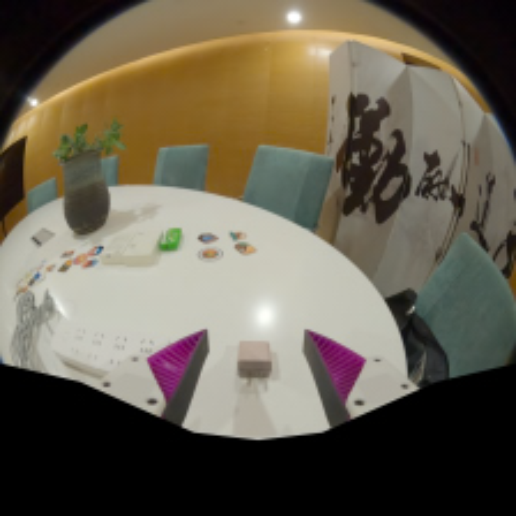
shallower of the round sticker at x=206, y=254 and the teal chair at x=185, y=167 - the round sticker
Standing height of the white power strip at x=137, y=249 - 1.1 in
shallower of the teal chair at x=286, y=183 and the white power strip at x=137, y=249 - the white power strip
